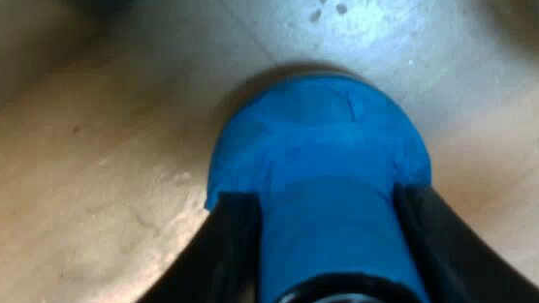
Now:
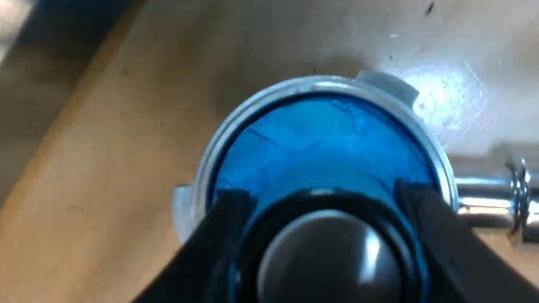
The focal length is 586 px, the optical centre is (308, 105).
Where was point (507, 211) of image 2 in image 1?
out of view
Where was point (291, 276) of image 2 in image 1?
on the gripper
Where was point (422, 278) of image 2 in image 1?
on the gripper
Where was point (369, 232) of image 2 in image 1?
moved
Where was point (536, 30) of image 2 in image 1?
out of view
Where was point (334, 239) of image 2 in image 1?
on the gripper
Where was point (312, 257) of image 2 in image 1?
on the gripper
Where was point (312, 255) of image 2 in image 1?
on the gripper
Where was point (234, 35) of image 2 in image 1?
out of view
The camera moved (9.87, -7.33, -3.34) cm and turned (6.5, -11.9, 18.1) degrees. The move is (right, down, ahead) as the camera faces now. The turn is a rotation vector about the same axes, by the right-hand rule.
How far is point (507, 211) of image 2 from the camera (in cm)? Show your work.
Same point in image 1: out of view, so can't triangulate
Depth ≈ 13.9 cm
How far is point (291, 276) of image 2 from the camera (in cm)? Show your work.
Same point in image 1: it moves with the camera, so can't triangulate
Depth ≈ 8.0 cm
